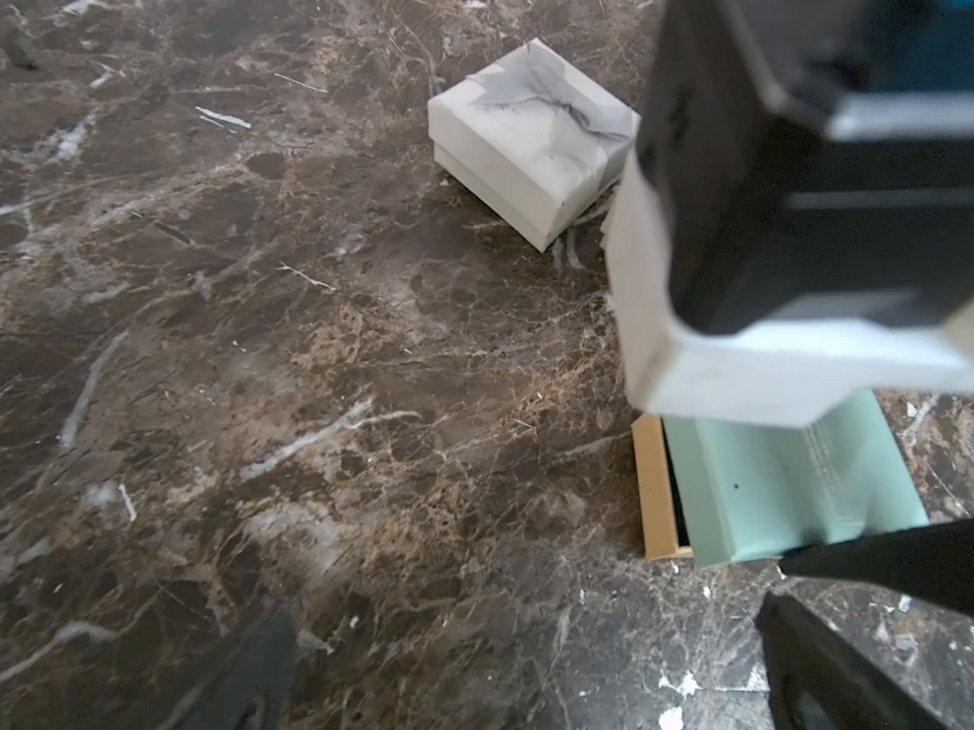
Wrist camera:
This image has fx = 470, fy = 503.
**Tell me how far into the scene the box at [534, 131] sits, measured from the camera.**
Approx. 7.8 inches

**sideways and vertical correction to aim the gripper at the box at [534, 131]?**
Right 0.1 inches; up 3.1 inches

